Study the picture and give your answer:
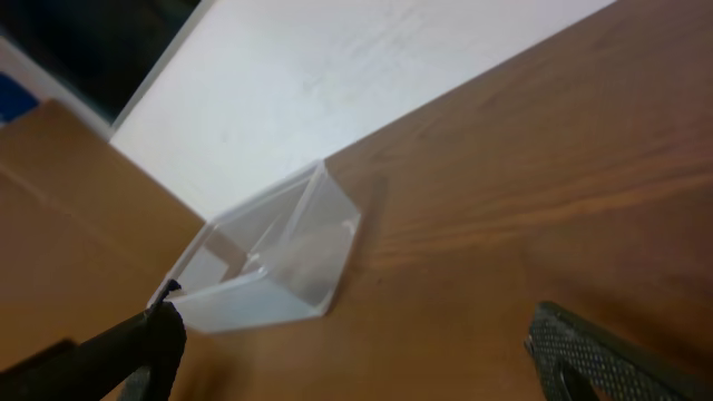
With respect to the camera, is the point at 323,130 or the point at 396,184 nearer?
the point at 396,184

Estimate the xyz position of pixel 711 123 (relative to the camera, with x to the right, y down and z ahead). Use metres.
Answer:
(0.257, -0.054, 0.258)

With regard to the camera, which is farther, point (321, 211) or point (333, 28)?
point (333, 28)

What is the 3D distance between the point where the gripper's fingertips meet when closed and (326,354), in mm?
292

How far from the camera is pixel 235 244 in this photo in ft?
2.18

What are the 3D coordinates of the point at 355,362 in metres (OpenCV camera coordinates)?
(0.003, 0.148, 0.327)

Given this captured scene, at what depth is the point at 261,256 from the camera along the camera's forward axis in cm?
64.6

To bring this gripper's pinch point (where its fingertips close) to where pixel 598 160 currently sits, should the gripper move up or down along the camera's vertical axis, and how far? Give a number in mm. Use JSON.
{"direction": "up", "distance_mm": 67}

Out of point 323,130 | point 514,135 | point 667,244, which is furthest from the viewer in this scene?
point 323,130

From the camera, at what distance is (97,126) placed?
0.99 meters

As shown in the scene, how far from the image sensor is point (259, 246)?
25.60 inches

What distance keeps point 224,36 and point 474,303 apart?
0.62 m

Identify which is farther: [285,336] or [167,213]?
[167,213]

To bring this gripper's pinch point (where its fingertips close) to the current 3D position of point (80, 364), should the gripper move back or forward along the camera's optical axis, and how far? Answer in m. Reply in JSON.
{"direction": "back", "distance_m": 0.033}

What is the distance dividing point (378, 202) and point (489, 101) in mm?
202

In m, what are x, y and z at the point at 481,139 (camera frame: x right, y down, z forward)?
(0.155, -0.071, 0.435)

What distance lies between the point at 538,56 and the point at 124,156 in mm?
1044

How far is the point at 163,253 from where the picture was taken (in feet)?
3.33

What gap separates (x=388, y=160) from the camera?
566mm

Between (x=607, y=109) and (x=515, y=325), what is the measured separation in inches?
8.89

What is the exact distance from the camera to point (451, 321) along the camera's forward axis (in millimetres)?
289

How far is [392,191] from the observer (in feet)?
1.62

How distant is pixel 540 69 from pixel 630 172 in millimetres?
231

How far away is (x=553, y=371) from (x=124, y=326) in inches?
3.81

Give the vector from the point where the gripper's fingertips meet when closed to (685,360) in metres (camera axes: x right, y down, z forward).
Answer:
(0.168, 0.047, 0.087)

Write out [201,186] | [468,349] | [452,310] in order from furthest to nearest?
[201,186]
[452,310]
[468,349]

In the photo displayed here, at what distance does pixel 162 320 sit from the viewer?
8.5 cm
